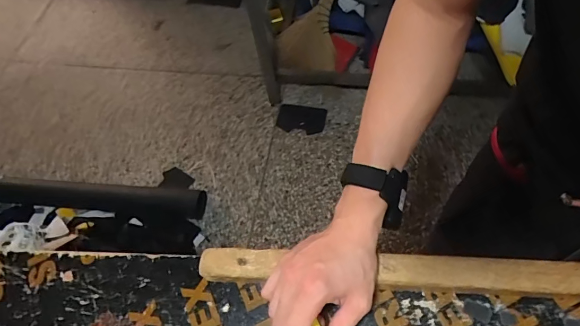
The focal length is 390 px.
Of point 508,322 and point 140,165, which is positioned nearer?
point 508,322

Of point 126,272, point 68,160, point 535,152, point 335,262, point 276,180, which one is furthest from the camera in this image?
point 68,160

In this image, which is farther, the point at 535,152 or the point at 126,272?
the point at 126,272

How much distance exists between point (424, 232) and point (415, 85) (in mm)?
1153

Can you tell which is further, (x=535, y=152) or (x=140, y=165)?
(x=140, y=165)

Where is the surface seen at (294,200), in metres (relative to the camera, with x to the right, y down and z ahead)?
(0.019, 0.147, 1.537)

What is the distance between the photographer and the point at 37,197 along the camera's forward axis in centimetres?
163.7

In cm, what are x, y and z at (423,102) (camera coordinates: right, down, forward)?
(14.0, -6.3, 40.0)

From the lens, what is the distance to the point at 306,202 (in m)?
1.528

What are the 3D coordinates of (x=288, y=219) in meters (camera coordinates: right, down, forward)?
(-0.002, 0.217, 1.518)

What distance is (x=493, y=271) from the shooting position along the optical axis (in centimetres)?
40.9

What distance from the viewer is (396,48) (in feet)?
1.331

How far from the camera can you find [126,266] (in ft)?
1.637

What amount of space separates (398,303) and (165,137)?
4.820 ft

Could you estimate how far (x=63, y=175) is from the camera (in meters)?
1.732

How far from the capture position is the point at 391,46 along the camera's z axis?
1.347 feet

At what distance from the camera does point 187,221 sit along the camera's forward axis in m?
1.495

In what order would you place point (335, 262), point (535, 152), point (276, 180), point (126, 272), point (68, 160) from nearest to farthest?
point (335, 262) → point (535, 152) → point (126, 272) → point (276, 180) → point (68, 160)

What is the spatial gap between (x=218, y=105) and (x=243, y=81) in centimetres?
18.3

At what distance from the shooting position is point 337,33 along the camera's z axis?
1782 millimetres

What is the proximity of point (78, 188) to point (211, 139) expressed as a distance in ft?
1.754

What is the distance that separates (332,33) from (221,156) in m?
0.750

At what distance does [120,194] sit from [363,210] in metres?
1.343
